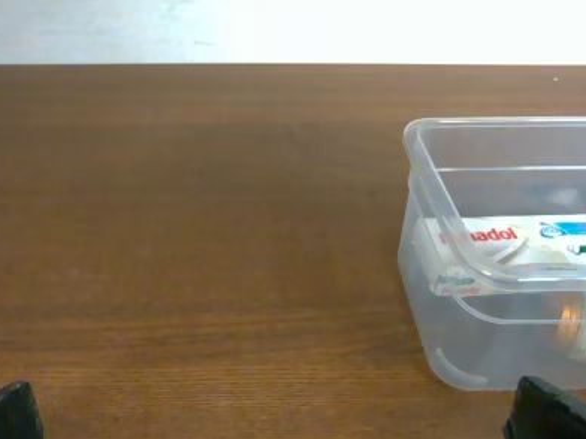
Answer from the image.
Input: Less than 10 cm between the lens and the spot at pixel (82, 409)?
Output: no
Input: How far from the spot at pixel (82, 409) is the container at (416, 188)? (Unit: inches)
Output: 8.2 in
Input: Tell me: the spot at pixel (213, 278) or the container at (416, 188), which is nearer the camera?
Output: the container at (416, 188)
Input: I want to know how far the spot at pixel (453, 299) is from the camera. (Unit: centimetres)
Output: 23.3 cm
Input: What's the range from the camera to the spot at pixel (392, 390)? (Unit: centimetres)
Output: 26.1 cm
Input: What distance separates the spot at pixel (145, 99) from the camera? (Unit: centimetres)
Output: 50.9 cm
